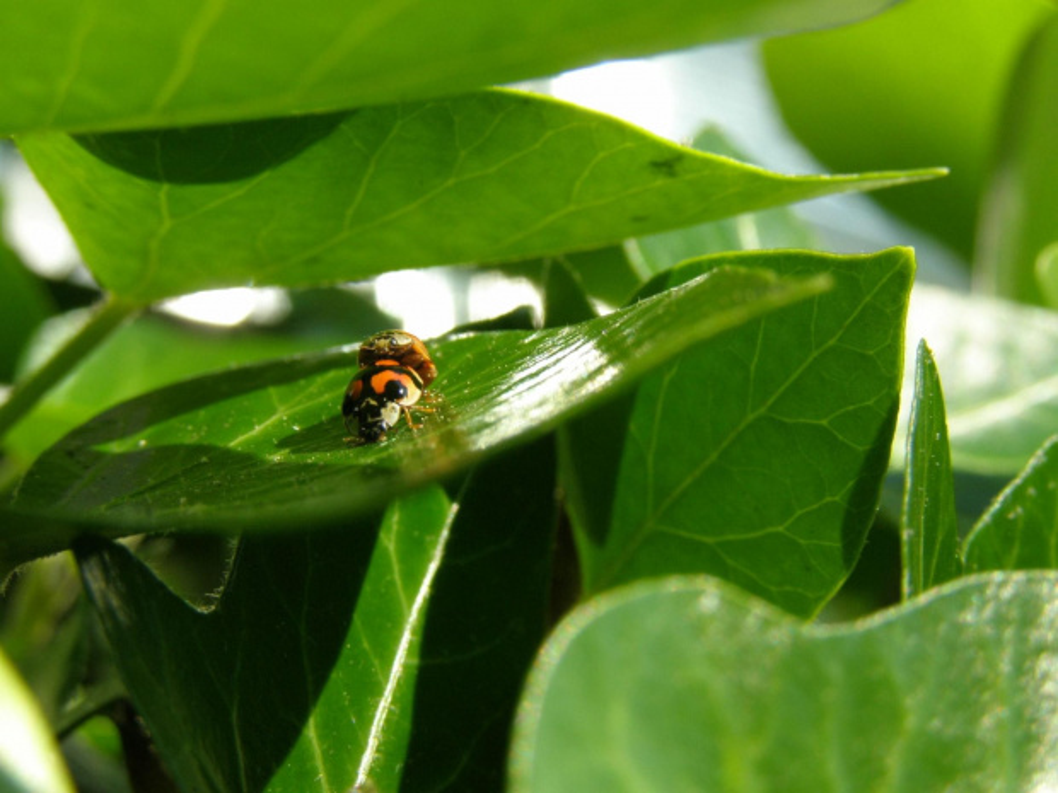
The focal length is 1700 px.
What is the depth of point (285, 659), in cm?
10.5
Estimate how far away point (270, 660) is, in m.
0.10
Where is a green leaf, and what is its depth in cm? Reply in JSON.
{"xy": [395, 193], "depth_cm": 10.9}
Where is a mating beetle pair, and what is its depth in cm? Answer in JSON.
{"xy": [386, 384], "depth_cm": 10.9}
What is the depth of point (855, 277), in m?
0.10
